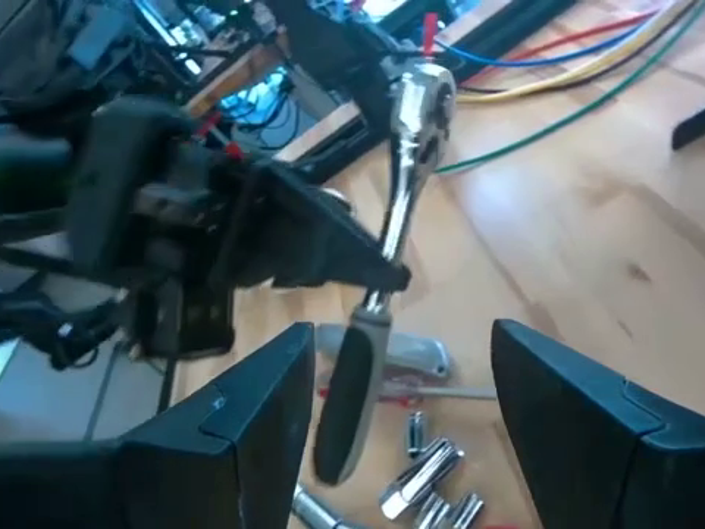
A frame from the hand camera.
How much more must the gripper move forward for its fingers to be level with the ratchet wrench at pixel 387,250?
4.0 inches.
